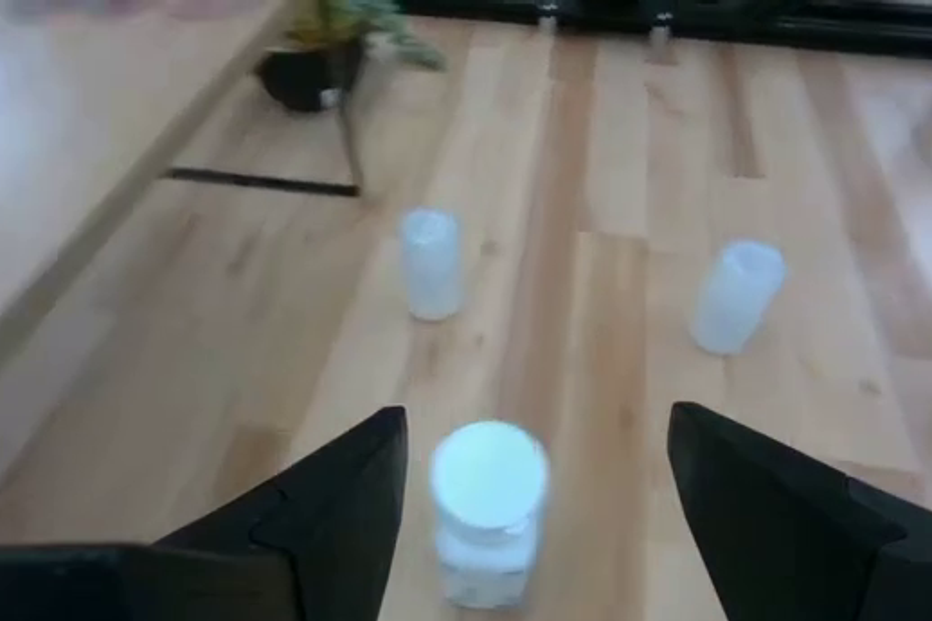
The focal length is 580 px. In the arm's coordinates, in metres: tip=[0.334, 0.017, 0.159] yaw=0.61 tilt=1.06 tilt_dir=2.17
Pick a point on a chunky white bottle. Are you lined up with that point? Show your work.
Chunky white bottle: at (488, 510)
Going straight down, the gripper lands: below the image
Offset right in the image: about -0.007 m
Offset up in the image: about 0.022 m
Image right, in the arm's axes = (cos(yaw), sin(yaw)) = (cos(0.61), sin(0.61)) = (0.820, 0.573)
Image up, in the arm's axes = (-sin(yaw), cos(yaw)) = (-0.573, 0.820)
Move = offset right * image right + offset up * image up = -0.007 * (0.820, 0.573) + 0.022 * (-0.573, 0.820) = (-0.018, 0.014) m
Target = tip + move = (0.334, 0.017) + (-0.018, 0.014) = (0.316, 0.031) m
Distance to move = sqrt((-0.018)^2 + 0.014^2) = 0.023 m
Lined up (within 0.02 m)? 0.023 >= 0.02, so no
